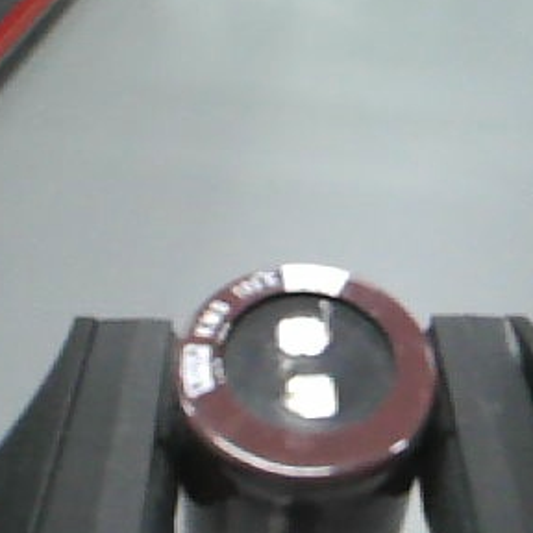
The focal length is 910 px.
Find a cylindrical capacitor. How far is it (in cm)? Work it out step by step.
Pixel: (306, 378)
Opposite edges: (187, 436), (417, 436)
Span in pixels = 417 - 187 = 230 px
Actual span ≈ 2.4 cm
Depth = focal length * actual span / span in pixels = 910 * 2.4 / 230 = 9.5 cm
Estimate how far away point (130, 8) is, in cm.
247.5
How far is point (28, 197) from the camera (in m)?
1.801
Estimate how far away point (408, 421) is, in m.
0.098
